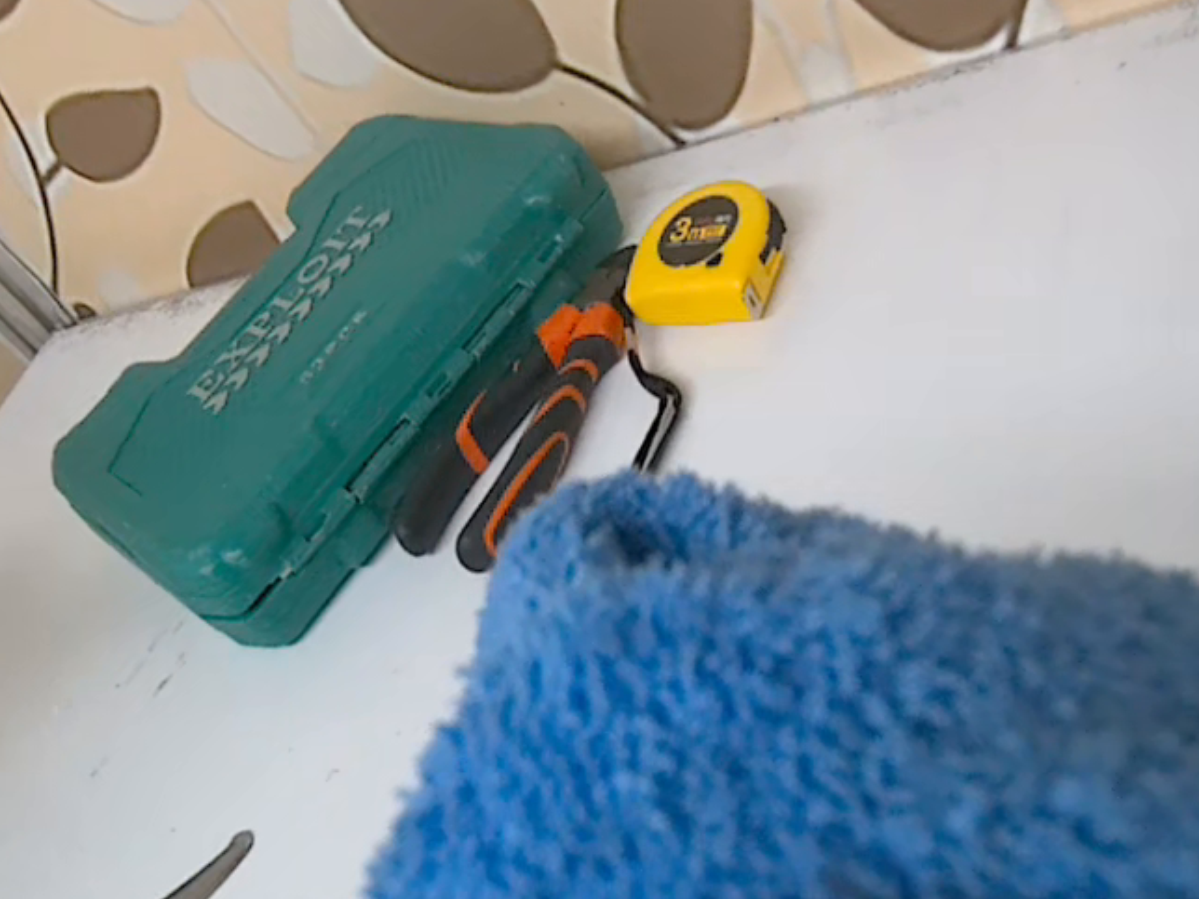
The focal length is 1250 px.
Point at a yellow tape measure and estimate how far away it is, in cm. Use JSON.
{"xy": [706, 265], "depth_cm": 47.9}
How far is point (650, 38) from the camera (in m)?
0.578
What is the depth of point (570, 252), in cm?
53.5
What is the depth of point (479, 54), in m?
0.613
